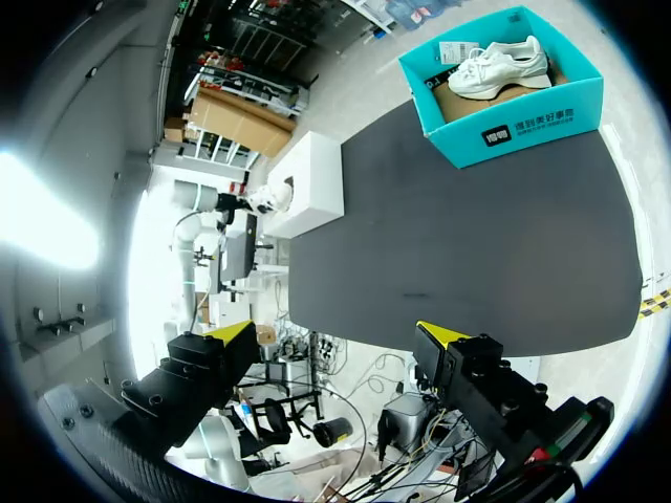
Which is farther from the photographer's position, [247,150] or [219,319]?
[247,150]

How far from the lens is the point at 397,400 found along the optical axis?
1.015 metres

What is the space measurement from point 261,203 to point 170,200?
1.103 ft

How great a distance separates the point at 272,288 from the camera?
305.6 centimetres

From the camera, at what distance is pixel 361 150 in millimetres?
703

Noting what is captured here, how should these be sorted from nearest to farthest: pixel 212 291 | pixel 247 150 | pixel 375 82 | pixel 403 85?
pixel 403 85, pixel 375 82, pixel 212 291, pixel 247 150

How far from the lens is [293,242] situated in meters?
1.002

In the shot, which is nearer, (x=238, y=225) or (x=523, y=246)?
(x=523, y=246)

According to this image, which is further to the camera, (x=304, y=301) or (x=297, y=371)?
(x=297, y=371)

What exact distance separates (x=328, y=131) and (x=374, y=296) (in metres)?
2.369

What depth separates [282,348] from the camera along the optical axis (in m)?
2.266

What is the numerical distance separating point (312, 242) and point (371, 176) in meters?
0.354

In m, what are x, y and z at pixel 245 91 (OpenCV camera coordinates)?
(-1.370, -2.334, 2.511)

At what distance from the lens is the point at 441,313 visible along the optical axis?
1.427ft

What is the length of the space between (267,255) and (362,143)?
2.005 metres

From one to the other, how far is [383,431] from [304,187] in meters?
1.185

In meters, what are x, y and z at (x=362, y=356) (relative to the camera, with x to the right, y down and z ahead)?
(0.194, 0.856, 1.582)

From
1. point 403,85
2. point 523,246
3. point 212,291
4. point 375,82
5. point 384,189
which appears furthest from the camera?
point 212,291

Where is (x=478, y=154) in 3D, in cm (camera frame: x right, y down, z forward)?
(29.2, -19.2, 36.2)

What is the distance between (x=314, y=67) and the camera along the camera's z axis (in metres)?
3.099

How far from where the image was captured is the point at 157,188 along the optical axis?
3.520 metres

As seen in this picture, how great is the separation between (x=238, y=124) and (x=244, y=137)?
0.350 meters

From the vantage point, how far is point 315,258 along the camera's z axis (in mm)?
845
